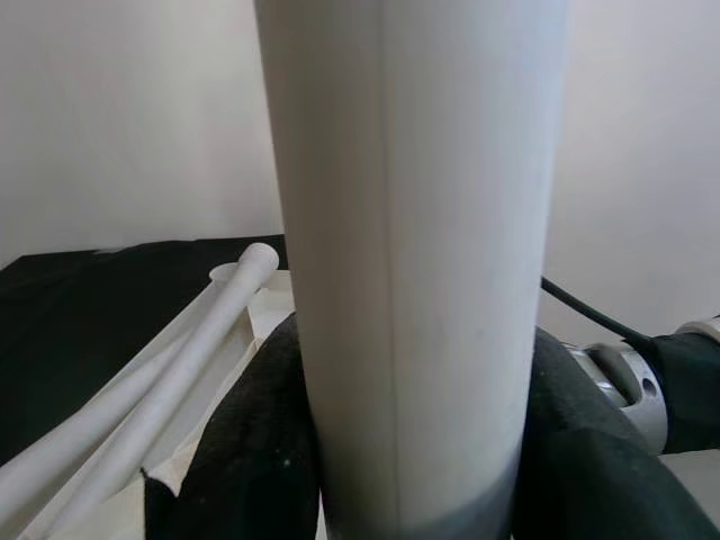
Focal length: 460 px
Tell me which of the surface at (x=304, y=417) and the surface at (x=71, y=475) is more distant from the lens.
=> My answer is the surface at (x=71, y=475).
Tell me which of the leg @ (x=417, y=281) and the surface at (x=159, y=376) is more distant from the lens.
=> My answer is the surface at (x=159, y=376).
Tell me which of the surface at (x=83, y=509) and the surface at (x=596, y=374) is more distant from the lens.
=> My answer is the surface at (x=83, y=509).
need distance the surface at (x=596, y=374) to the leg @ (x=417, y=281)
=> ~202 mm
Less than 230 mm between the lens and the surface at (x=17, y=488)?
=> no
